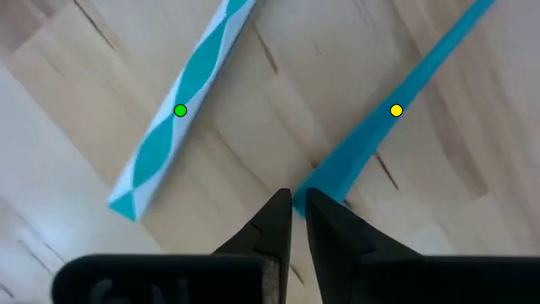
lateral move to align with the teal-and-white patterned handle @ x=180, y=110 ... left by 3.9 centimeters
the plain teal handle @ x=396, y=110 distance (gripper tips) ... 4.8 centimeters
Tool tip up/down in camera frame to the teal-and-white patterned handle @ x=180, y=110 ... up
